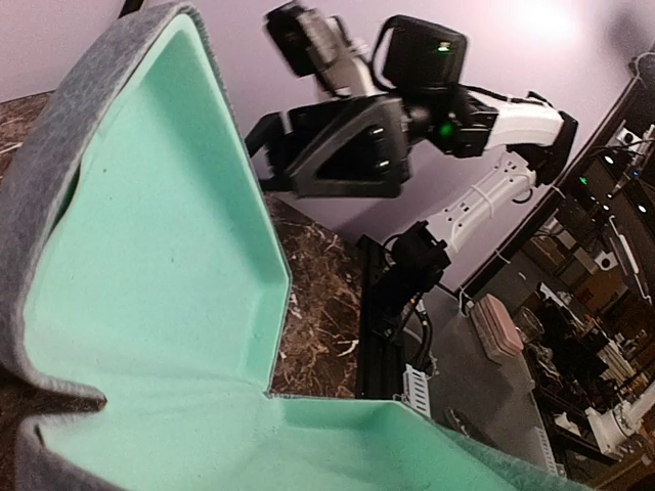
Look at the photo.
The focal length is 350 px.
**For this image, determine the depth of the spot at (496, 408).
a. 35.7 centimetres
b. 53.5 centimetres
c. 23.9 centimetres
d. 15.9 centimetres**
b. 53.5 centimetres

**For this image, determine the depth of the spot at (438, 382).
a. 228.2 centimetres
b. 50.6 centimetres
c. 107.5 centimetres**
b. 50.6 centimetres

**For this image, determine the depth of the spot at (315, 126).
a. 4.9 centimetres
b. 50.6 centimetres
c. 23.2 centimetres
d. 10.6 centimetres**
c. 23.2 centimetres

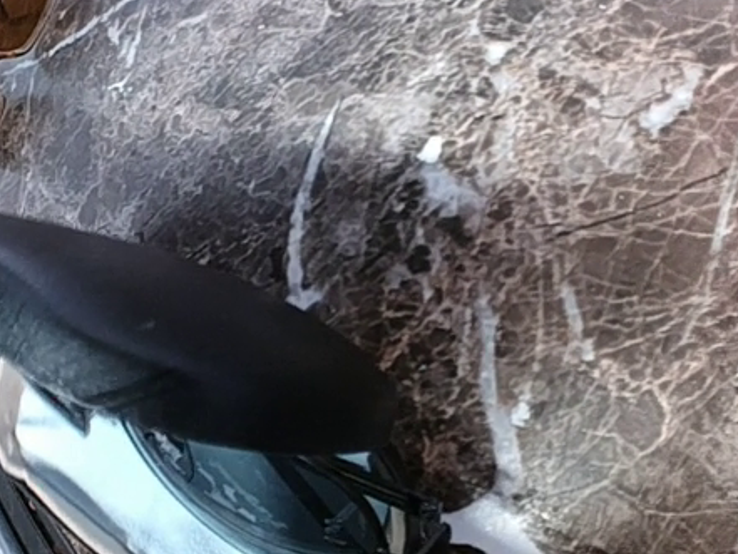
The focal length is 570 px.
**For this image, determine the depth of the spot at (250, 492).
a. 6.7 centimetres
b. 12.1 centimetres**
b. 12.1 centimetres

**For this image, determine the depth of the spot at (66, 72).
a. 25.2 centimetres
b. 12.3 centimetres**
a. 25.2 centimetres

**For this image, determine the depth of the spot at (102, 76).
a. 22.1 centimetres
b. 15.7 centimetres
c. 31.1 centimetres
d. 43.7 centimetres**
a. 22.1 centimetres

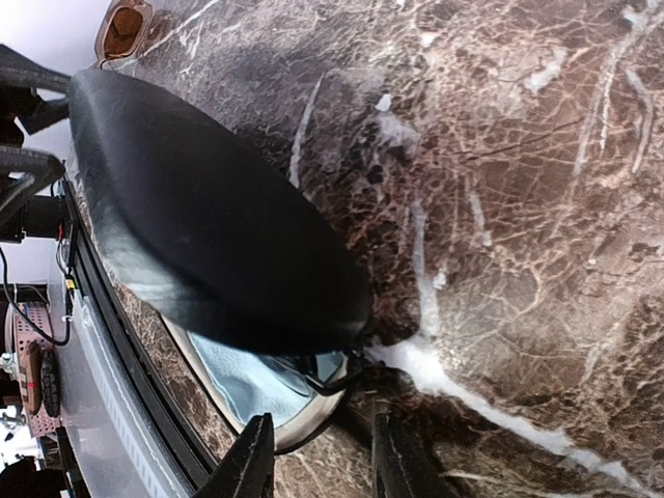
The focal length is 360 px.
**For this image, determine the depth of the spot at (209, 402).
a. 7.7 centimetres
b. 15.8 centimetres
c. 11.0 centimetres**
b. 15.8 centimetres

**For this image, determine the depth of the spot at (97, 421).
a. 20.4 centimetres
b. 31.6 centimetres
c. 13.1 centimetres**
b. 31.6 centimetres

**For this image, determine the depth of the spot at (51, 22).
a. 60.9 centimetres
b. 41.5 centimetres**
b. 41.5 centimetres

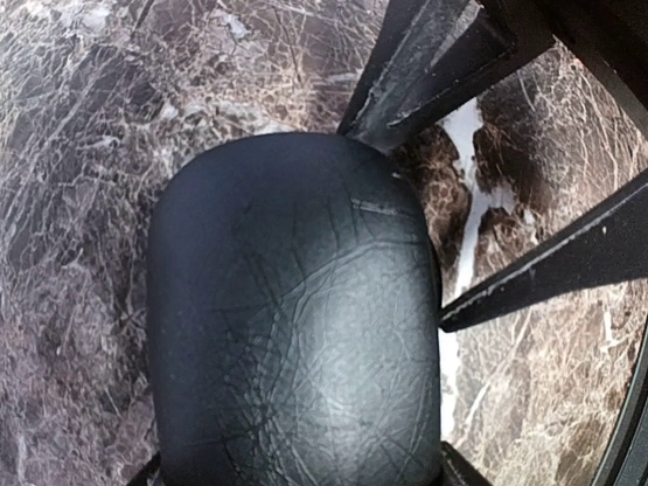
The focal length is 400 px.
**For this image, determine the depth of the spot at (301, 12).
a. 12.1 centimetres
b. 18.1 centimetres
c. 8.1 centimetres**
a. 12.1 centimetres

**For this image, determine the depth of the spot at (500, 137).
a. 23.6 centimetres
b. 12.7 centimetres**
b. 12.7 centimetres

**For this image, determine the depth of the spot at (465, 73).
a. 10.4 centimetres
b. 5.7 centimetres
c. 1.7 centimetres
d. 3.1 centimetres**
a. 10.4 centimetres

